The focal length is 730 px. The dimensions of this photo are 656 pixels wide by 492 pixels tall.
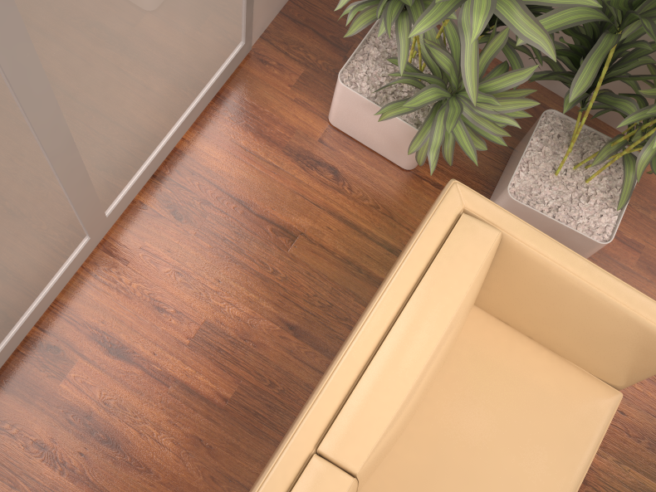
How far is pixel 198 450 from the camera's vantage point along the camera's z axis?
8.41 ft

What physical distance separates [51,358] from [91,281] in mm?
319

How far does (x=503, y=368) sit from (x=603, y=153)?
85 centimetres

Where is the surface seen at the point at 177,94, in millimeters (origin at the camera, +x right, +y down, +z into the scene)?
(-547, -549, 2687)

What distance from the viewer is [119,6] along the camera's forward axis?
6.54 feet

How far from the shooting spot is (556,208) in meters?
2.76

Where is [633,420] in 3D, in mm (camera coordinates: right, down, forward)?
(1168, 667, 2807)

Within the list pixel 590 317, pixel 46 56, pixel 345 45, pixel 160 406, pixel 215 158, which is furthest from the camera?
pixel 345 45

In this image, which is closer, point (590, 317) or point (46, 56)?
point (46, 56)

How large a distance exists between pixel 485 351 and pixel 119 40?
1.47m

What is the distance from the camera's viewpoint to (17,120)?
1.83 meters

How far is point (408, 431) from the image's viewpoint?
2282 millimetres

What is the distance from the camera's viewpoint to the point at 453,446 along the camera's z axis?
89.4 inches

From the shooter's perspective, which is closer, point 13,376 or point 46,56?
point 46,56

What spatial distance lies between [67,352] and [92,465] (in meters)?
0.42

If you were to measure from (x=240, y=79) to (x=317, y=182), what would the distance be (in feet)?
1.83

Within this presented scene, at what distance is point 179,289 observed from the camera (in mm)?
2760

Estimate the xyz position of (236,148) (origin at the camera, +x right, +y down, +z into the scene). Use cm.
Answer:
(-37, -40, 299)

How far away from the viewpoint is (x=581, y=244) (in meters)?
2.76

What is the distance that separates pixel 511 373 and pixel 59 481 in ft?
5.21

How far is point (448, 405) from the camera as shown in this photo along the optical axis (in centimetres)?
232

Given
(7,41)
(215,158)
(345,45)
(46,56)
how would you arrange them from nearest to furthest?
(7,41), (46,56), (215,158), (345,45)
